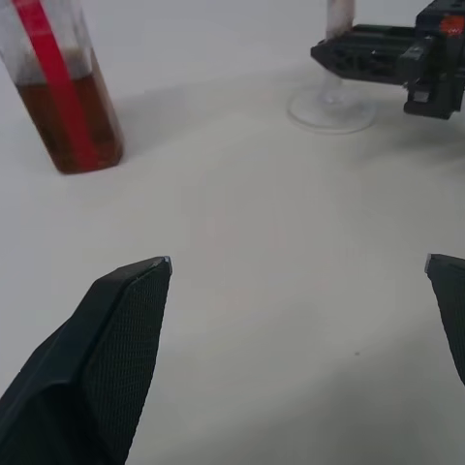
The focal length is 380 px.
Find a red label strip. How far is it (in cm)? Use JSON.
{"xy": [69, 115], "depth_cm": 21.8}
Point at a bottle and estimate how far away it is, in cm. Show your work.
Pixel: (39, 36)
Opposite edges: (18, 91), (97, 65)
Apparent size = sqrt((97 - 18)**2 + (91 - 65)**2) = 83 px
Physical size ~ 4.5 cm
Depth = focal length * physical size / apparent size = 380 * 4.5 / 83 = 20.6 cm
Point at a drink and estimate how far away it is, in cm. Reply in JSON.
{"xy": [34, 91], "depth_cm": 20.5}
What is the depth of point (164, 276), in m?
0.099
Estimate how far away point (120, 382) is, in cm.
6.9
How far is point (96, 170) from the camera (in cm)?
24.5
